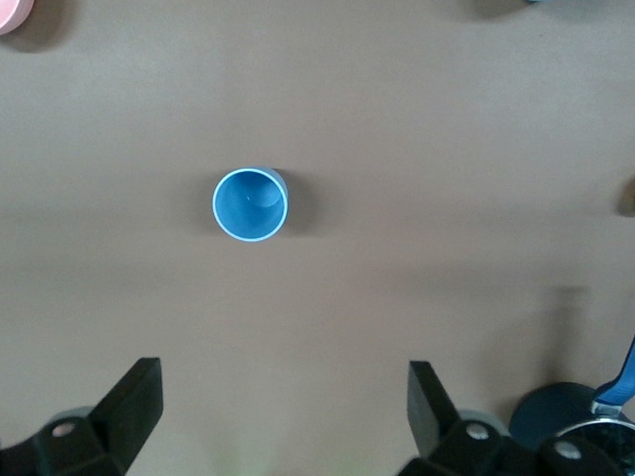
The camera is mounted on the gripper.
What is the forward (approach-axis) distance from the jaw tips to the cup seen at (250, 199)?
384 mm

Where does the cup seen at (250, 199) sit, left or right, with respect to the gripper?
left

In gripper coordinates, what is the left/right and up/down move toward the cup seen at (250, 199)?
left by 71 mm and up by 39 mm

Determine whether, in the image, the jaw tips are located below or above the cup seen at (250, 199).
below

